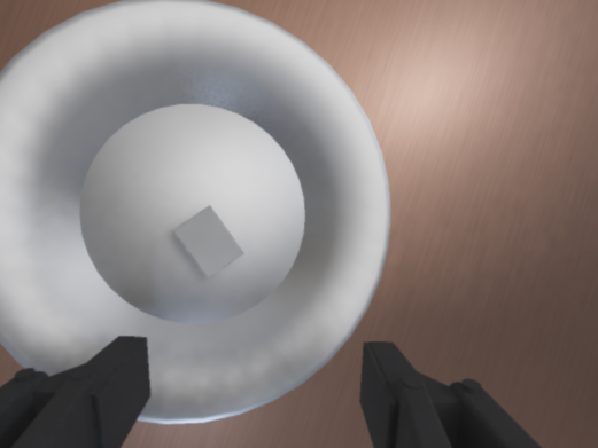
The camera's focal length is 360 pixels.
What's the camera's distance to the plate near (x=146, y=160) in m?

0.164

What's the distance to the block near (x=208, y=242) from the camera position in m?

0.159

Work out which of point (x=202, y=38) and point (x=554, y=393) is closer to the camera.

point (x=202, y=38)

